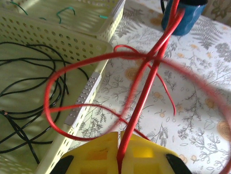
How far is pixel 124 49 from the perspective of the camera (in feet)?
1.131

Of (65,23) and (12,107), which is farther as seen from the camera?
(65,23)

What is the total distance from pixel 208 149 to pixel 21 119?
310mm

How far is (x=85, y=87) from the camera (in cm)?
18.2

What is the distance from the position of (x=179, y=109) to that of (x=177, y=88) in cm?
4.9

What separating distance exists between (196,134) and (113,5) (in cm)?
37.4

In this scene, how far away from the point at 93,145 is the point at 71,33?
21.5cm

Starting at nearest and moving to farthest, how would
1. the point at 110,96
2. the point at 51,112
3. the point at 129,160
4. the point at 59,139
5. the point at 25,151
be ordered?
the point at 129,160
the point at 59,139
the point at 25,151
the point at 51,112
the point at 110,96

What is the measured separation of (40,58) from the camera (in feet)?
1.005

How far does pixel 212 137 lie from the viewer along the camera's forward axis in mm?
241

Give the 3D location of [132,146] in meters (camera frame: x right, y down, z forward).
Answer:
(0.009, 0.030, 0.071)

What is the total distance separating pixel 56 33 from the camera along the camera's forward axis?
25.1 cm

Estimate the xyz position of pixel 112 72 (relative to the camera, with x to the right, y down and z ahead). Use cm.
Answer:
(-0.6, -3.1, 30.4)

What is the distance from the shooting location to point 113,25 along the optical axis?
1.130ft

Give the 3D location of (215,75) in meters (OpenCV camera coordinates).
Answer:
(0.229, -0.025, 0.318)

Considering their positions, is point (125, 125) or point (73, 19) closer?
point (125, 125)

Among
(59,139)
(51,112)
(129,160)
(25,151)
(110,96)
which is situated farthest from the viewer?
(110,96)

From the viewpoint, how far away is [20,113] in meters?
0.232

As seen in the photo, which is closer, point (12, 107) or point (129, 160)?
point (129, 160)

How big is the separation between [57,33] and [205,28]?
0.416 meters

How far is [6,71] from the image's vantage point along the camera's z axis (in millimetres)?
282

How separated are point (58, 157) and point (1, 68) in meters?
0.244

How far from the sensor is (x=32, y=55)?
1.010ft
